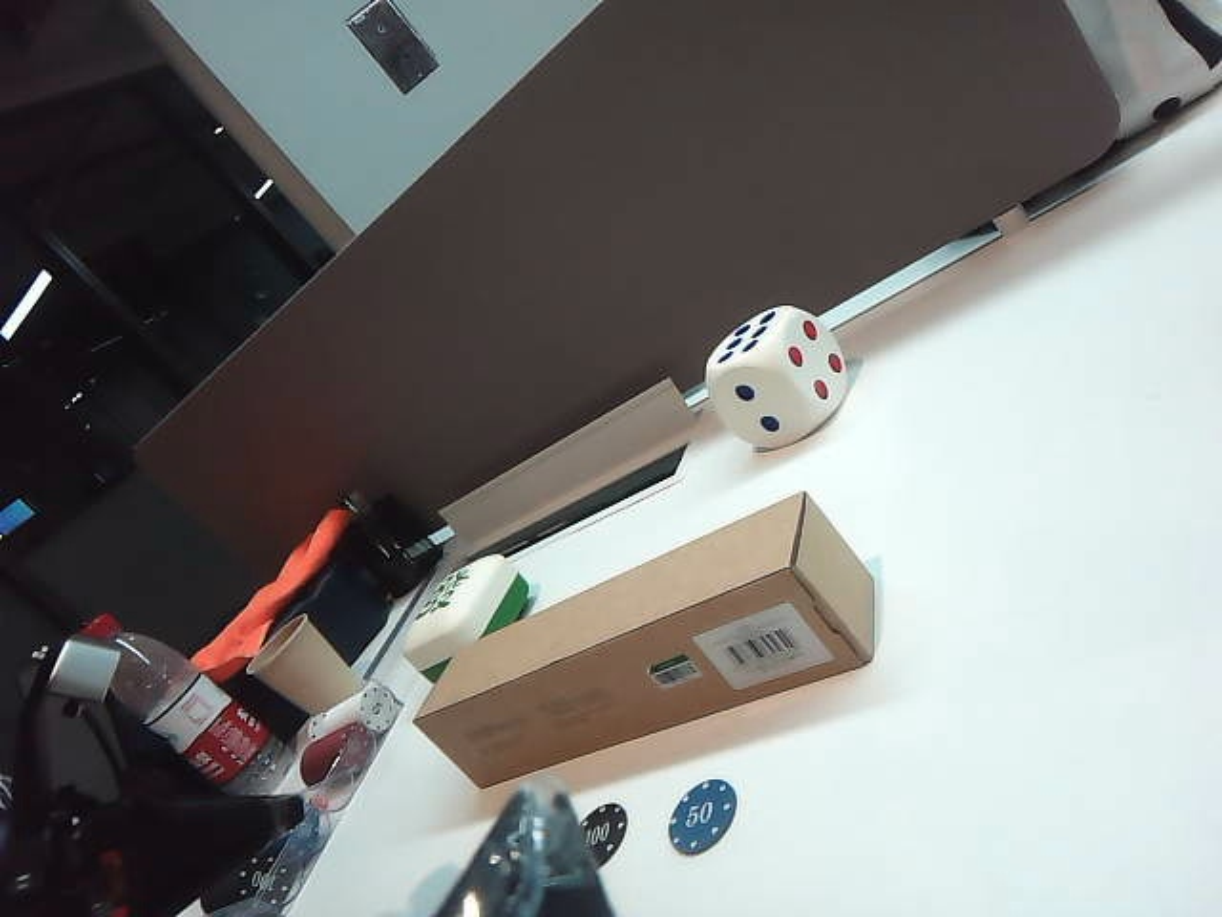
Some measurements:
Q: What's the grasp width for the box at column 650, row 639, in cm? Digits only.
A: 9
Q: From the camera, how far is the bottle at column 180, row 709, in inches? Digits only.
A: 31
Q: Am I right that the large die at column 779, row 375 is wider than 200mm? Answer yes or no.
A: No
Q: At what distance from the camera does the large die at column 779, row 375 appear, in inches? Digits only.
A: 25
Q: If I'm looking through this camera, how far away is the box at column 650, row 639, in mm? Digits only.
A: 454
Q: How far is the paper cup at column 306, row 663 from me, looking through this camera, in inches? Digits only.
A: 34
